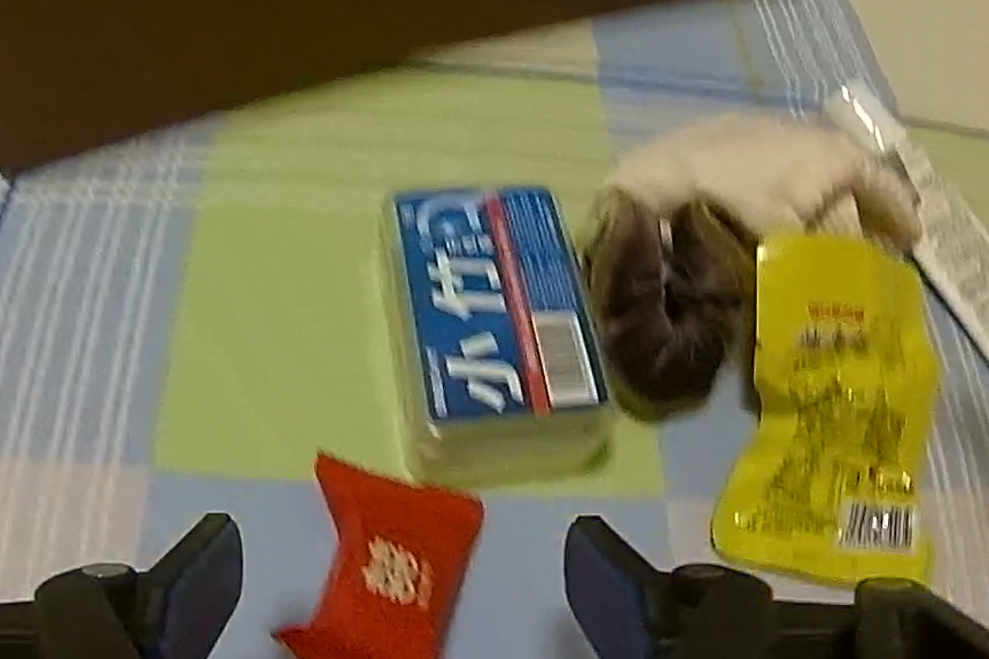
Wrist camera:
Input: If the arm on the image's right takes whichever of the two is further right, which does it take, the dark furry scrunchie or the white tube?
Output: the white tube
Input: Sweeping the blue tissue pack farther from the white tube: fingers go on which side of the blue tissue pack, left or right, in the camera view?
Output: right
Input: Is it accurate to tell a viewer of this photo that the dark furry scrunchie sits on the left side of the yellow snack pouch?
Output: yes
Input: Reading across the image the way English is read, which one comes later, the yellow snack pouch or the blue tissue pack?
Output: the yellow snack pouch
